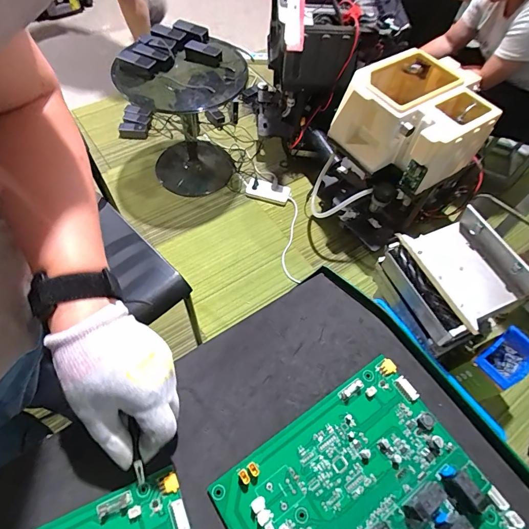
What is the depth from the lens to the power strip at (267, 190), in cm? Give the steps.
Edge pixels: (246, 186), (288, 198)
Actual size across the view ≈ 20.1 cm
Size in pixels = √((288 - 246)² + (198 - 186)²) = 44 px
Focal length ≈ 360 px
Distance = focal length · actual size / size in pixels = 360 · 20.1 / 44 = 164.5 cm
